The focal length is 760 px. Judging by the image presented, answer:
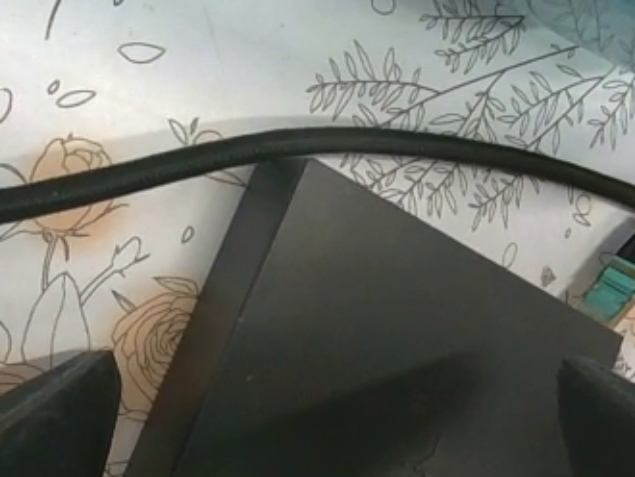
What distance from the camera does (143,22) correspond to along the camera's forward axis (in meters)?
0.15

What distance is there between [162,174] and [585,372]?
0.09 metres

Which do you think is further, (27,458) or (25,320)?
(25,320)

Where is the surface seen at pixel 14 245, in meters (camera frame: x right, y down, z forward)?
(-0.057, 0.001, 0.144)

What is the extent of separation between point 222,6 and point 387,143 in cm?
4.5

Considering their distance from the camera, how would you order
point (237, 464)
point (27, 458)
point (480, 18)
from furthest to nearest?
point (480, 18) > point (237, 464) > point (27, 458)

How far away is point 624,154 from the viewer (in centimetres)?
21.8

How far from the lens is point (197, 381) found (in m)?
0.14

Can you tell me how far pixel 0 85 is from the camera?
14.2 centimetres

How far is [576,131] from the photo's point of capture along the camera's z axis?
209mm

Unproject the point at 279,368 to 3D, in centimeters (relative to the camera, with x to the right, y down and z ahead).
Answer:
(-0.7, 2.5, 14.4)

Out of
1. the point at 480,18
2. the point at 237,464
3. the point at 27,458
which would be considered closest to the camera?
the point at 27,458

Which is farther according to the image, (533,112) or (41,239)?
(533,112)

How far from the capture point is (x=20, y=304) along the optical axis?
145 mm

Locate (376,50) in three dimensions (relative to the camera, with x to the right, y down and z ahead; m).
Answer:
(0.014, -0.044, 0.179)

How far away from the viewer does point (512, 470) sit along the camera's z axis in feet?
0.57

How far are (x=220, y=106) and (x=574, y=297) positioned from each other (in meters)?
0.12

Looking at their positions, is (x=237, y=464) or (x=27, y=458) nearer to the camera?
(x=27, y=458)

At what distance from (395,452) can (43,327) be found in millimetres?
76

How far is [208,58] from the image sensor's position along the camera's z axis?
0.16m

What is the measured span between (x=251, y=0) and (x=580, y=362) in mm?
100

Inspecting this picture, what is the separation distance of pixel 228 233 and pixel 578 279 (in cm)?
10.7

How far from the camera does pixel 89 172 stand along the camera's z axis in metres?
0.14
